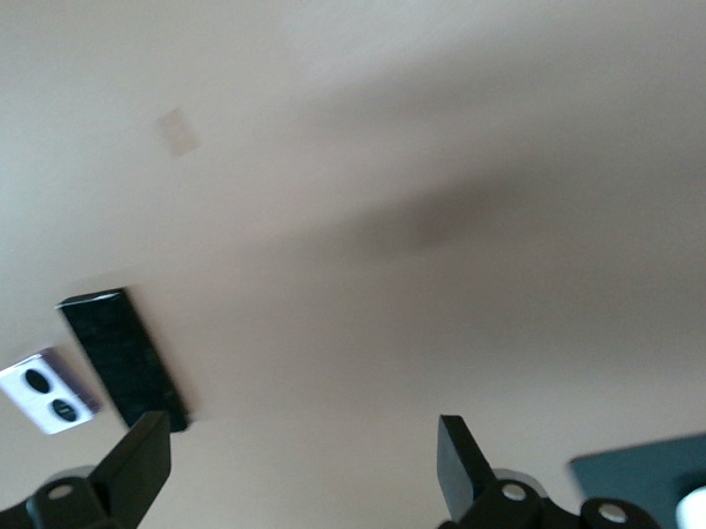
<question>To hold on to the lavender-white phone at (48, 393) for as long as possible while panning, which way should the camera go, left or right?
A. left
B. right</question>
<answer>A. left</answer>
<question>Is 'go right' good advice for getting the gripper to the slim black bar phone at (123, 357), judging by the camera view?
A. no
B. yes</question>
<answer>A. no</answer>
<question>Judged from the camera's view, is the sentence 'the lavender-white phone at (48, 393) is not on the gripper's left' false or true?
A. false
B. true</question>
<answer>A. false</answer>
<question>In the camera view, which side of the slim black bar phone at (123, 357), left or right, faces toward the gripper?
A. left
B. right</question>
<answer>B. right</answer>
